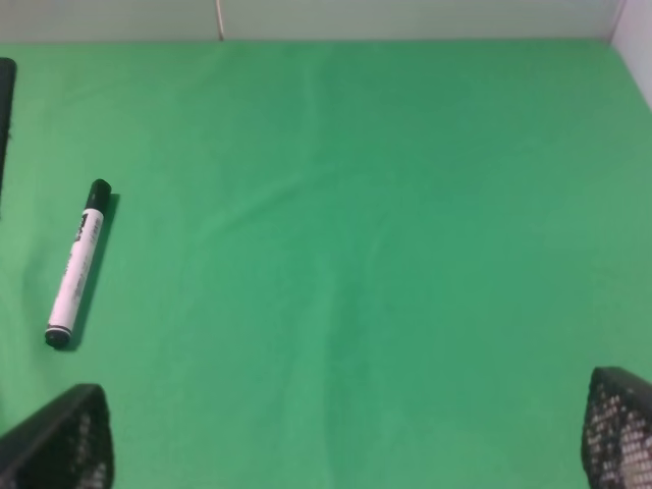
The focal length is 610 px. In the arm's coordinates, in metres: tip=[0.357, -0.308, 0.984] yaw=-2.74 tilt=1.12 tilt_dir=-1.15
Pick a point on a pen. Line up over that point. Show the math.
Pen: pixel (77, 263)
Where the gripper would land: below the picture
Offset right in the picture ≈ -0.189 m
Offset up in the picture ≈ 0.228 m
Picture right, in the arm's axes = (cos(yaw), sin(yaw)) = (cos(-2.74), sin(-2.74)) = (-0.920, -0.391)
Picture up, in the arm's axes = (-sin(yaw), cos(yaw)) = (0.391, -0.920)
Move = offset right × picture right + offset up × picture up = -0.189 × (-0.920, -0.391) + 0.228 × (0.391, -0.920) = (0.263, -0.136) m
New position = tip + move = (0.357, -0.308) + (0.263, -0.136) = (0.620, -0.444) m
Distance to move = √(0.263² + (-0.136)²) = 0.296 m
Lined up before the move (within 0.02 m)? 0.296 ≥ 0.02, so no
